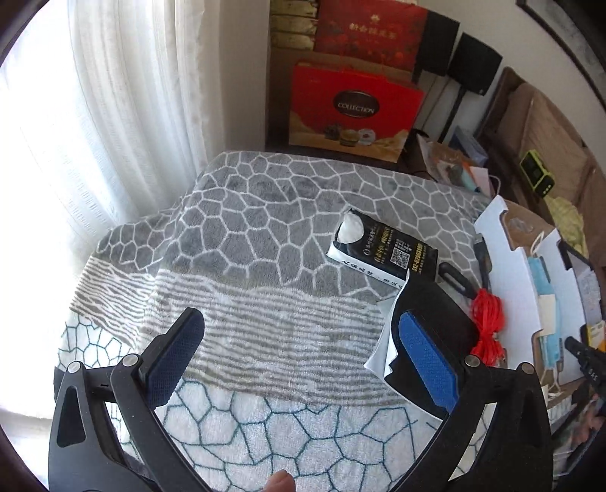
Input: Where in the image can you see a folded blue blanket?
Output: not found
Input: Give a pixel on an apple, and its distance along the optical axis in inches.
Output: no apple in view
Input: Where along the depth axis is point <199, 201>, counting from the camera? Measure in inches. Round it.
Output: 10
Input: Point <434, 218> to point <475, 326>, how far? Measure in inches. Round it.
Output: 6
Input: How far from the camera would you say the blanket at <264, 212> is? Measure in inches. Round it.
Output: 10
